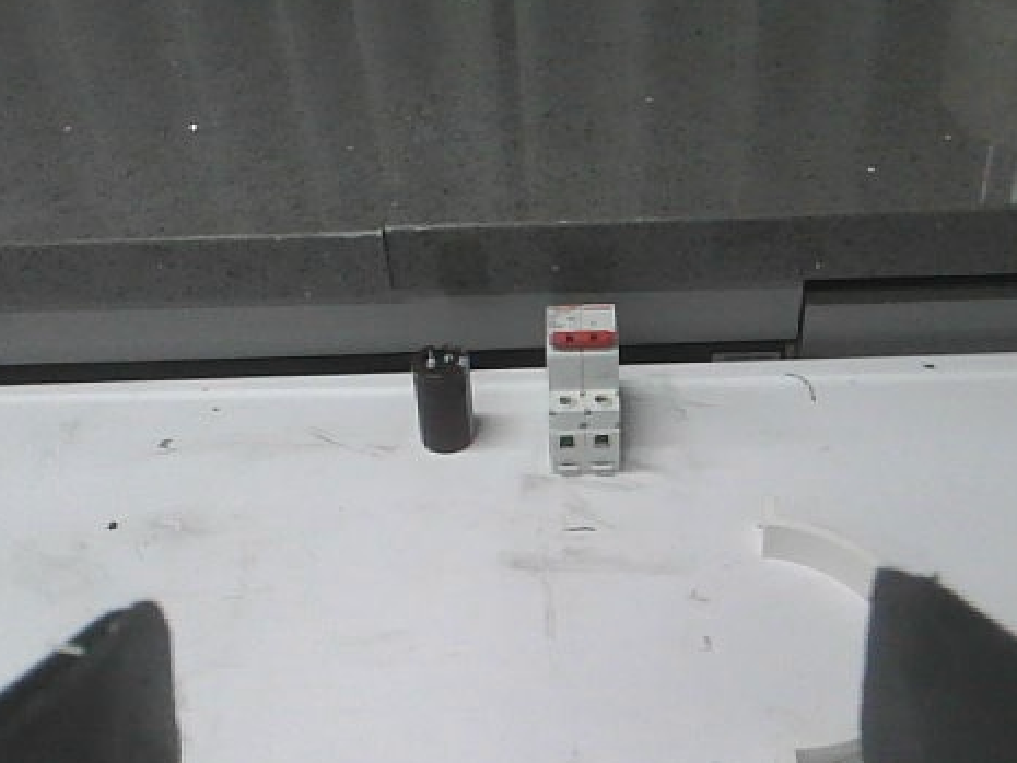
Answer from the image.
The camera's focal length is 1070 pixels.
Prompt: Compute the real length of the breaker. Use cm. Number only.
Response: 8.2

Prompt: Planning a pinch grasp: is the breaker narrower than the 2 cm finger gap? Return a boolean.
Response: False

